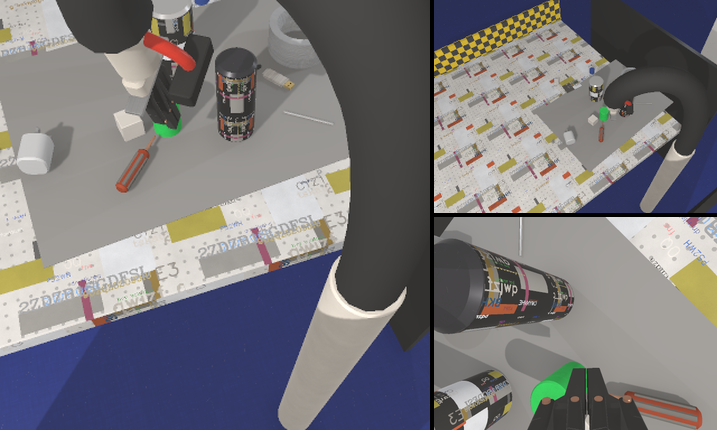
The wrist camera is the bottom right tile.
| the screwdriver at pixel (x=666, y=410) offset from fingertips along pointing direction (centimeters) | 2 |
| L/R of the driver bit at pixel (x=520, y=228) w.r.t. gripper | left |
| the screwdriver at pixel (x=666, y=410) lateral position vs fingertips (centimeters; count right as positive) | 8 |
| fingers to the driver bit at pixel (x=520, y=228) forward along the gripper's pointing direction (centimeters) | 10 |
